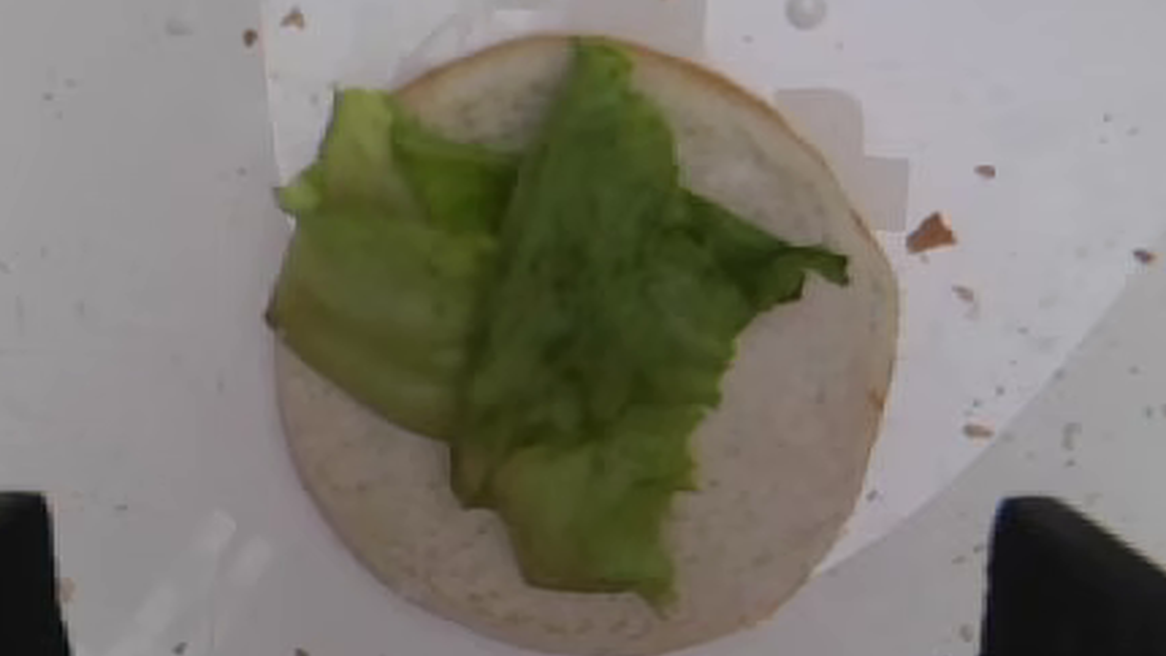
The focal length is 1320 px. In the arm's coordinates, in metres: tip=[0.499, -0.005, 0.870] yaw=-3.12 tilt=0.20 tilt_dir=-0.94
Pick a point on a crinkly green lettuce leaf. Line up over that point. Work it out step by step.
Crinkly green lettuce leaf: at (532, 315)
Going straight down, the gripper lands at: (576, 362)
Gap right in the image ≈ -0.006 m
Gap up in the image ≈ 0.007 m
Image right, in the arm's axes = (cos(yaw), sin(yaw)) = (cos(-3.12), sin(-3.12)) = (-1.000, -0.022)
Image up, in the arm's axes = (-sin(yaw), cos(yaw)) = (0.022, -1.000)
Move = gap right * image right + gap up * image up = -0.006 * (-1.000, -0.022) + 0.007 * (0.022, -1.000) = (0.006, -0.007) m
Target = tip + move = (0.499, -0.005) + (0.006, -0.007) = (0.505, -0.012) m
Length of the move = sqrt(0.006^2 + (-0.007)^2) = 0.009 m
Lined up already (within 0.02 m)? 0.009 < 0.02, so yes
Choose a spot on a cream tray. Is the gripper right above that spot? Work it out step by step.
Cream tray: at (4, 112)
Going straight down, the gripper lands at: (576, 362)
Gap right in the image ≈ -0.092 m
Gap up in the image ≈ 0.031 m
Image right, in the arm's axes = (cos(yaw), sin(yaw)) = (cos(-3.12), sin(-3.12)) = (-1.000, -0.022)
Image up, in the arm's axes = (-sin(yaw), cos(yaw)) = (0.022, -1.000)
Move = gap right * image right + gap up * image up = -0.092 * (-1.000, -0.022) + 0.031 * (0.022, -1.000) = (0.093, -0.029) m
Target = tip + move = (0.499, -0.005) + (0.093, -0.029) = (0.592, -0.034) m
Length of the move = sqrt(0.093^2 + (-0.029)^2) = 0.097 m
Lined up (within 0.02 m)? 0.097 >= 0.02, so no
